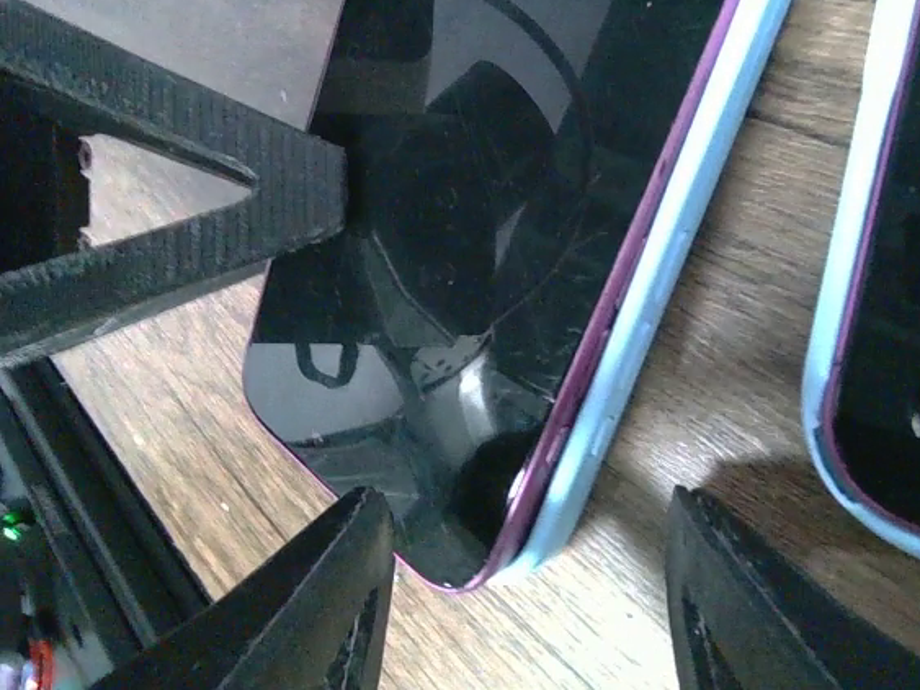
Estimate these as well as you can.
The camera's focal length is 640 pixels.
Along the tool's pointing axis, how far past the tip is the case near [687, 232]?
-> 10 millimeters
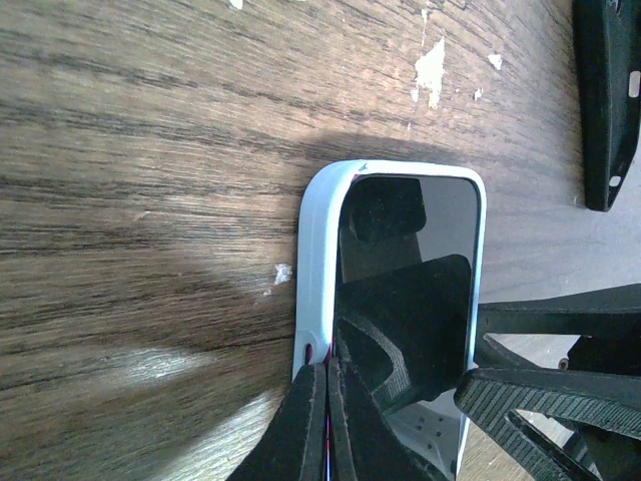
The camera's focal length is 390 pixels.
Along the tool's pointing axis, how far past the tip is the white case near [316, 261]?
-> 8 millimeters
